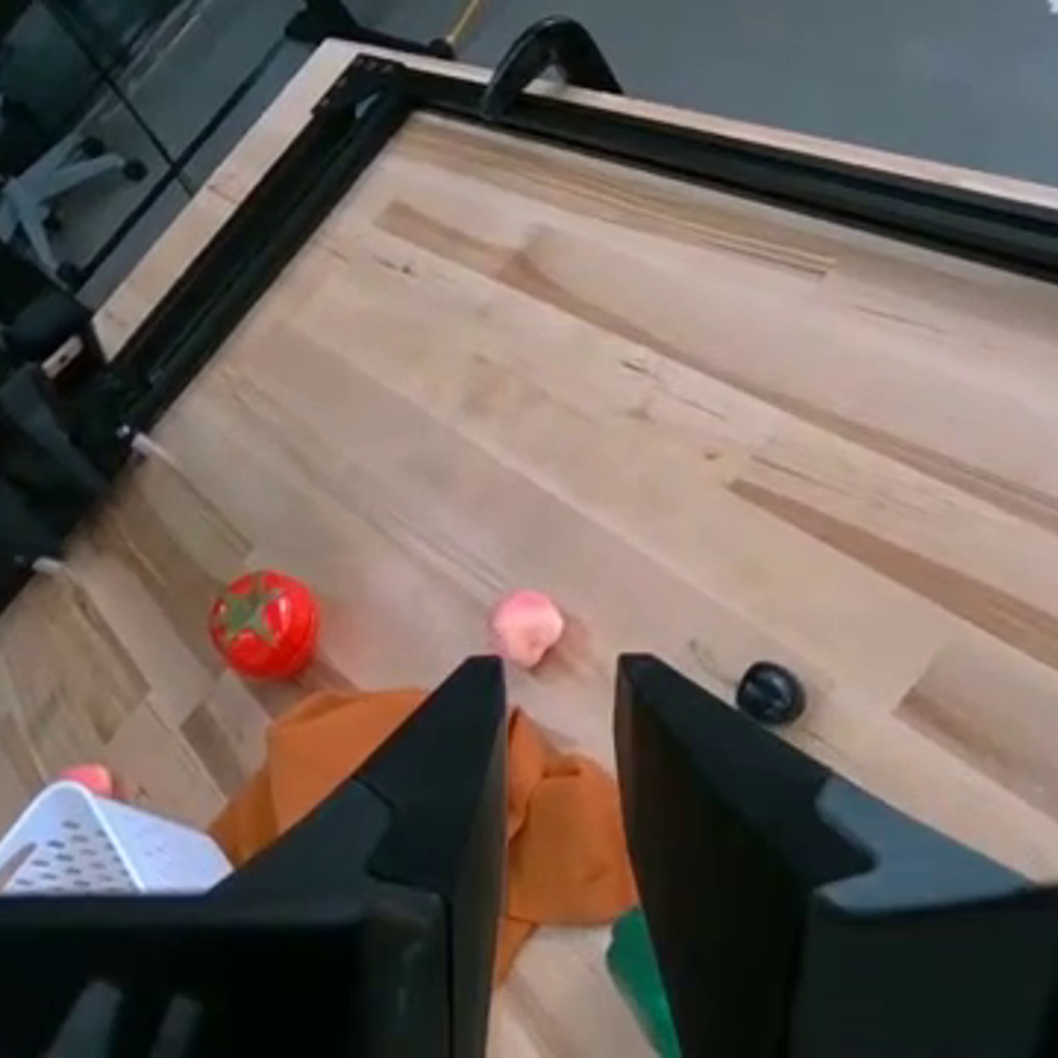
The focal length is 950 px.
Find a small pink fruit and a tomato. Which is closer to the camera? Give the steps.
Small pink fruit: pixel (530, 621), depth ≈ 41.9 cm
Tomato: pixel (263, 621), depth ≈ 47.1 cm
Depths: 41.9 < 47.1
Answer: small pink fruit
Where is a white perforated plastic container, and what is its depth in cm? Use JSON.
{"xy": [163, 850], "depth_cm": 40.0}
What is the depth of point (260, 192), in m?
0.724
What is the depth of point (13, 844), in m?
0.407
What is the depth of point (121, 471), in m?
0.675
